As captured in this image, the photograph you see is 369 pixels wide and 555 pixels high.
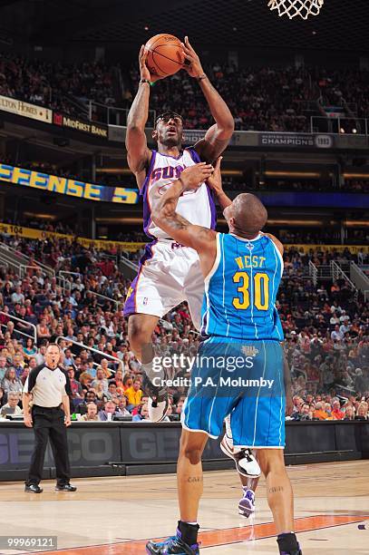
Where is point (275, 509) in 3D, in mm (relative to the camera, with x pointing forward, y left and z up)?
(4531, -501, -1279)

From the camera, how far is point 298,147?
114 feet

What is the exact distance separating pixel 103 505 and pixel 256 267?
434 centimetres

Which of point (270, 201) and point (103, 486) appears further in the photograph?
point (270, 201)

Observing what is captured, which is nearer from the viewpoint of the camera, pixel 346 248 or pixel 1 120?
pixel 1 120

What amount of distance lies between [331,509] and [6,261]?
53.5 feet

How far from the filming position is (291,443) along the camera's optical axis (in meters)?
15.9

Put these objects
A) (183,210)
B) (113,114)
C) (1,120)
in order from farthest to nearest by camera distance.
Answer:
(113,114)
(1,120)
(183,210)

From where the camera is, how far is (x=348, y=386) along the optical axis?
16344mm

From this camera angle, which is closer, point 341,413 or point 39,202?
point 341,413

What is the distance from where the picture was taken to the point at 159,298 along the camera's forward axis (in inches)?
248

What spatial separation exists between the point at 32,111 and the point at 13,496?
2093 cm

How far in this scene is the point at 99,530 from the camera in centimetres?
620

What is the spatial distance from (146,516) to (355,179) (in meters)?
33.5

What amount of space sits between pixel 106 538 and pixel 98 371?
9.51 metres

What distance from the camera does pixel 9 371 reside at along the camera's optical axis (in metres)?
13.5

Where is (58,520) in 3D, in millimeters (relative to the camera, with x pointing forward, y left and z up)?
(6895, 1059, -2046)

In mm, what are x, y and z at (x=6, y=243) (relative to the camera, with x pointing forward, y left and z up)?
(24672, 5344, 1022)

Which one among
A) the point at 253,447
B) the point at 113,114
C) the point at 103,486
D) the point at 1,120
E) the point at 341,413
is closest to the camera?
the point at 253,447

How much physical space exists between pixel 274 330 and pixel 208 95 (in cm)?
213

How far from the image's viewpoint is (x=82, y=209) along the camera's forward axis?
34.2 metres

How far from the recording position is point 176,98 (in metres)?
35.6

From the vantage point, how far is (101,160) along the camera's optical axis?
34.7 m
